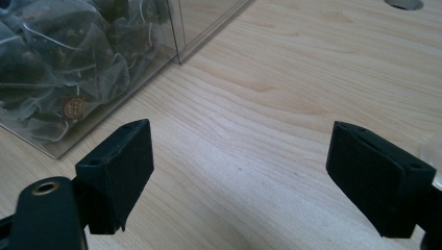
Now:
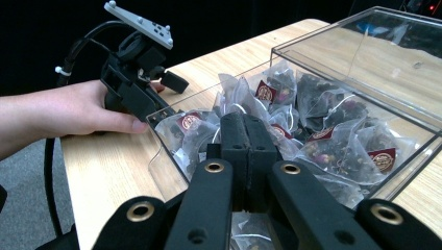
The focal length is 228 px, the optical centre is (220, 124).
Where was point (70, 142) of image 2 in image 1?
out of view
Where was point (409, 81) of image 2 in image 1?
out of view
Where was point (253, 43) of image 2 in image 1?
out of view
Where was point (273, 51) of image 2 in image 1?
out of view
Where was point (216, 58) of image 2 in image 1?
out of view
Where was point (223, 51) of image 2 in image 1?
out of view
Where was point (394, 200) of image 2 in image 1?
[200, 51]
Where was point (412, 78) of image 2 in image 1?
out of view
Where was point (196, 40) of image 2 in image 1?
out of view
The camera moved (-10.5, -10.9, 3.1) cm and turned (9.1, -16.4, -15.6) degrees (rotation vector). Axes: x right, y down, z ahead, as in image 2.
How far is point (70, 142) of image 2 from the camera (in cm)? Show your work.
Same point in image 1: out of view, so can't triangulate
Depth ~ 30.2 cm
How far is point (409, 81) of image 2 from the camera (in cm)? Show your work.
Same point in image 1: out of view, so can't triangulate
Depth ~ 30.7 cm
